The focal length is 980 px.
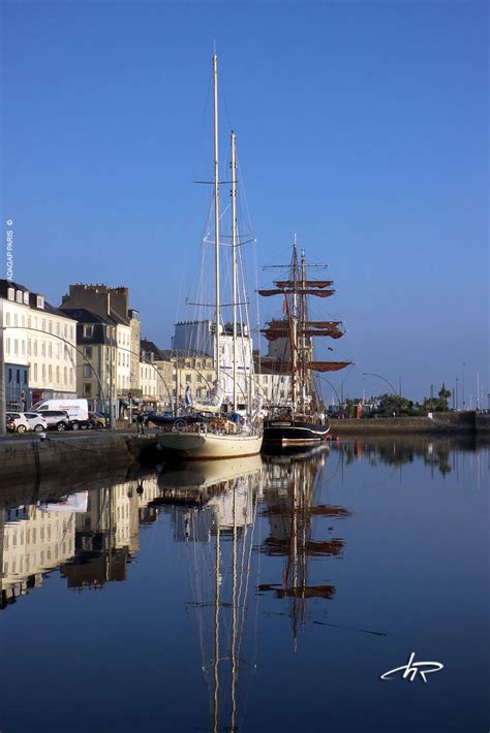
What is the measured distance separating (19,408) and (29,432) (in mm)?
18353

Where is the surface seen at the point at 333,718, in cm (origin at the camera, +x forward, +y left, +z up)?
(1037, -93, -372)

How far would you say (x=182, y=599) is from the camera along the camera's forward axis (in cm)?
1612

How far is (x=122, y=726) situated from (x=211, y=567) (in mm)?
9124

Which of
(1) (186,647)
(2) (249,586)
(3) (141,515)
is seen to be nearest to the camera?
(1) (186,647)

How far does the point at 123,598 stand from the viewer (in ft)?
53.1

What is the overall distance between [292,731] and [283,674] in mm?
1954

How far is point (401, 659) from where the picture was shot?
12.6 metres

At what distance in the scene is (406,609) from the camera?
1543 cm

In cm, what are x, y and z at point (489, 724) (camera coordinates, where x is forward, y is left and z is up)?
(1018, -254, -372)

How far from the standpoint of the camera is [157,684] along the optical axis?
11422 millimetres

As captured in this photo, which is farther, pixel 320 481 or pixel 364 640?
pixel 320 481

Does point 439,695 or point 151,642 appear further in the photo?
point 151,642

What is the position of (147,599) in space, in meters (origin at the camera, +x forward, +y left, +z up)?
(16.17, 1.61, -3.85)

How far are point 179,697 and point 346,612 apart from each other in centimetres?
479

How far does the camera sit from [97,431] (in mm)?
68625

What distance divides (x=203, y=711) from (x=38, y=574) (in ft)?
26.7

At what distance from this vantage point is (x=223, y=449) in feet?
181

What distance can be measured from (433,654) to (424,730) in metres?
2.86

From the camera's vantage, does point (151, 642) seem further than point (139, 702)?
Yes

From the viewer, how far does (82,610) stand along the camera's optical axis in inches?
598

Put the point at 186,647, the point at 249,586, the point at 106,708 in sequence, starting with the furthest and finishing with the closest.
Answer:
the point at 249,586, the point at 186,647, the point at 106,708

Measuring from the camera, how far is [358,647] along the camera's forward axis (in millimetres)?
13117
